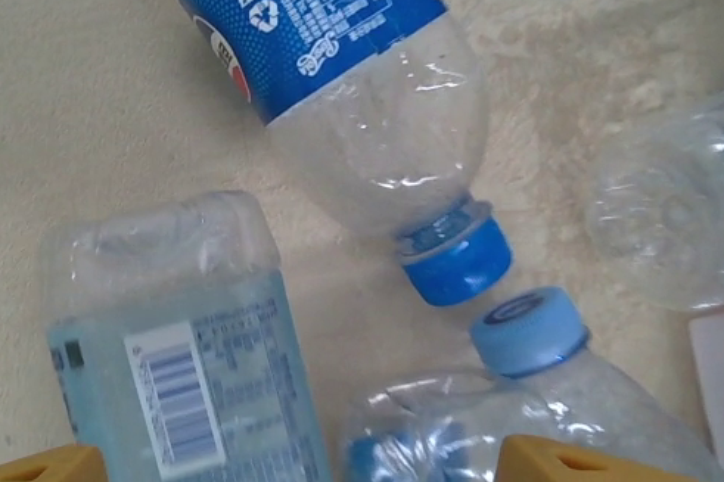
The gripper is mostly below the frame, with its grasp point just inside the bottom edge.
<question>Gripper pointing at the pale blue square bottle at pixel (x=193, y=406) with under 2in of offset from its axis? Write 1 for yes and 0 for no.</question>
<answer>1</answer>
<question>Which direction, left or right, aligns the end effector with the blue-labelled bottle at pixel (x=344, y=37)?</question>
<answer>To grasp the blue-labelled bottle at pixel (x=344, y=37), the jaws have to slide right.</answer>
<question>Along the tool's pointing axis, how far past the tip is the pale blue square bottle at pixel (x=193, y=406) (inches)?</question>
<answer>The gripper's remaining advance to be level with the pale blue square bottle at pixel (x=193, y=406) is 1.2in.</answer>
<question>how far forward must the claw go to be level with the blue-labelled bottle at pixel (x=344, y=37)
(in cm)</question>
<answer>Depth-wise, along the approach, the blue-labelled bottle at pixel (x=344, y=37) lies in front of the fingers by 7.6cm.</answer>
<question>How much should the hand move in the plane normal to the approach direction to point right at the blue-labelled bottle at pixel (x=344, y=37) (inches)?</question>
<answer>Aligning the claw with the blue-labelled bottle at pixel (x=344, y=37) in the gripper's frame takes 0.4in right and 2.3in up.</answer>
